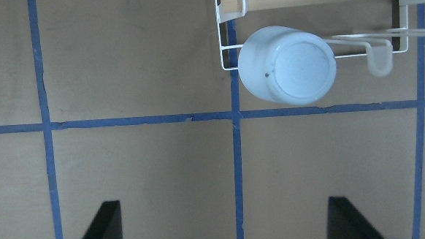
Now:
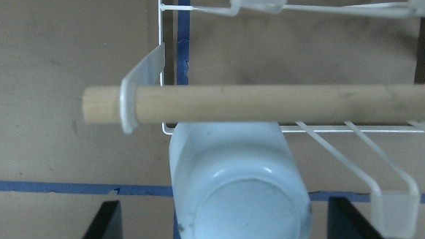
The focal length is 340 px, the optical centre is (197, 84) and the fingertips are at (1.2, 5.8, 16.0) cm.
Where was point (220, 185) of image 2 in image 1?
[287, 47]
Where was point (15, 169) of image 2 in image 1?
[117, 108]
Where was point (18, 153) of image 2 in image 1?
[119, 96]
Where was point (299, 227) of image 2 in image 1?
[330, 68]
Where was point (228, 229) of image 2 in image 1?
[293, 72]
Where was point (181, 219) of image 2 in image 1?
[267, 69]
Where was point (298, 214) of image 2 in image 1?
[329, 60]
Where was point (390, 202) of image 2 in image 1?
[377, 51]
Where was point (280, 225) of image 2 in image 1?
[319, 68]
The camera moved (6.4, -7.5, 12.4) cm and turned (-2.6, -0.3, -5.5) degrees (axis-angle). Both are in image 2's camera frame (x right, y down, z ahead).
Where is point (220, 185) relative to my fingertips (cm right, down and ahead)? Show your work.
Same point in image 1: (287, 47)
Lens distortion: small
Without the rotation = (287, 47) rotated by (2.6, 0.3, 5.5) degrees = (293, 40)
Parallax in y = 40 - 185 = -145 px
Pixels from centre = 40 - 84 = -44 px
Depth = (focal length * move down - pixels from centre * move ahead) / parallax = (340 * (-7.5) - (-44) * 12.4) / (-145) = (-2550 - (-545.6)) / (-145) = -2004.4 / (-145) = 13.8 cm
Right of the camera = (x - centre x) * depth / focal length = (220 - 197) * 13.8 / 340 = 0.9 cm
Down from the camera = (y - centre y) * depth / focal length = (185 - 84) * 13.8 / 340 = 4.1 cm
Offset = (right, down, depth) - fingertips = (0.9, 4.1, 13.8) - (1.2, 5.8, 16.0) = (-0.3, -1.7, -2.2) cm
Between the fingers? no
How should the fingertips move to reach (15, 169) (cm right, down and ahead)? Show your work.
Same point in image 1: (117, 108)
Lens distortion: small
Without the rotation = (117, 108) rotated by (2.6, 0.3, 5.5) degrees = (118, 85)
Parallax in x = 118 - 15 = 103 px
Pixels from centre = 118 - 197 = -79 px
Depth = (focal length * move right - pixels from centre * move ahead) / parallax = (340 * 6.4 - (-79) * 12.4) / 103 = (2176 - (-979.6)) / 103 = 3155.6 / 103 = 30.6 cm
Right of the camera = (x - centre x) * depth / focal length = (15 - 197) * 30.6 / 340 = -16.4 cm
Down from the camera = (y - centre y) * depth / focal length = (169 - 84) * 30.6 / 340 = 7.7 cm
Offset = (right, down, depth) - fingertips = (-16.4, 7.7, 30.6) - (1.2, 5.8, 16.0) = (-17.6, 1.9, 14.6) cm
Between the fingers? no
